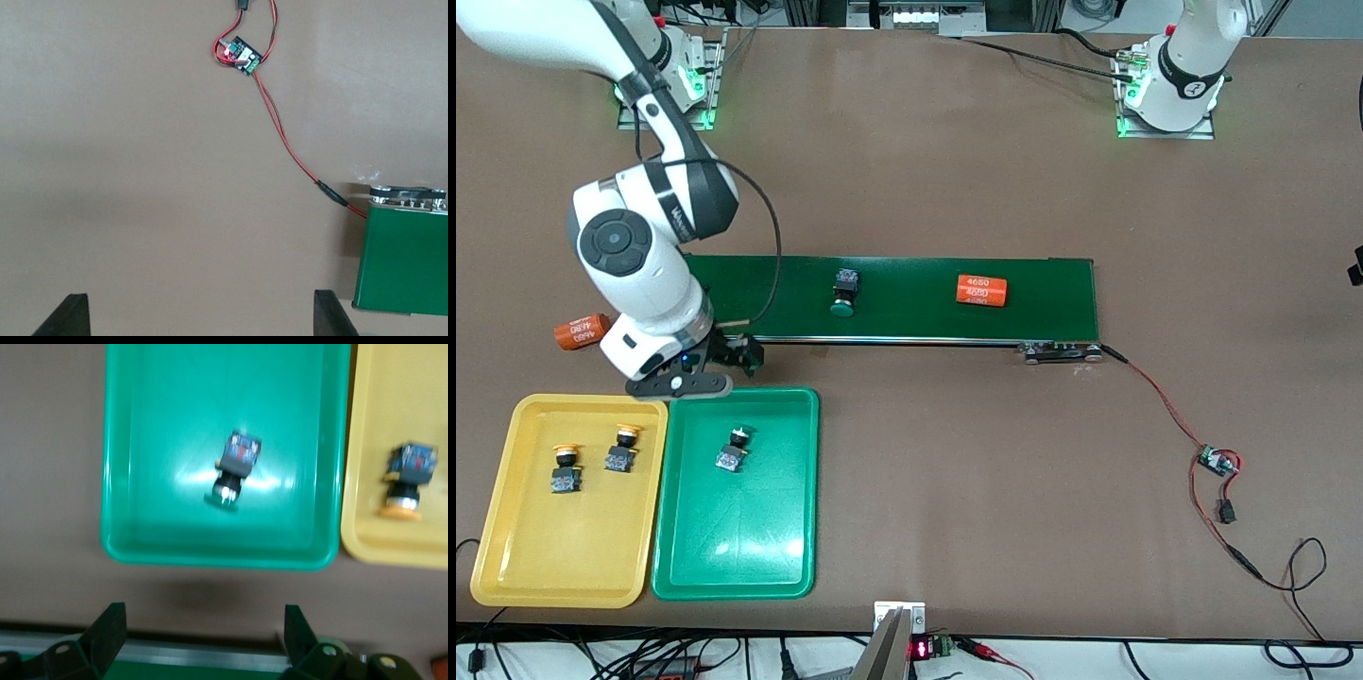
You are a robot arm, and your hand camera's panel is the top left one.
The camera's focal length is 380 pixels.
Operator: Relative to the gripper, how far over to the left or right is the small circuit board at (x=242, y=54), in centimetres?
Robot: right: 3.0
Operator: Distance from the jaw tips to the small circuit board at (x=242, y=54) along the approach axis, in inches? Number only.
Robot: 15.4
